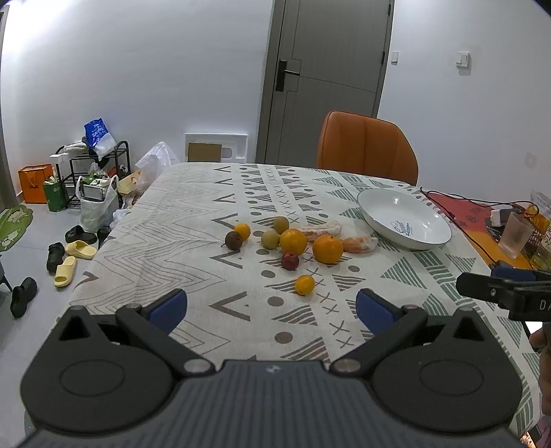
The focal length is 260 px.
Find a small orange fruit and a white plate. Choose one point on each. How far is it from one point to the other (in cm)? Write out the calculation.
Small orange fruit: pixel (326, 247), depth ≈ 34.9 cm
White plate: pixel (395, 215), depth ≈ 51.1 cm
Difference across the image ≈ 19.9 cm
Depth difference = 51.1 - 34.9 = 16.2 cm
Distance = √(difference across the image² + depth difference²) = √(19.9² + 16.2²) = 25.7 cm
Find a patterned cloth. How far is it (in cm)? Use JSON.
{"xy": [245, 312], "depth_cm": 26.8}
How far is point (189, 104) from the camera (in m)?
1.597
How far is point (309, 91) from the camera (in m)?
1.638
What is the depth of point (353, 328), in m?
0.262
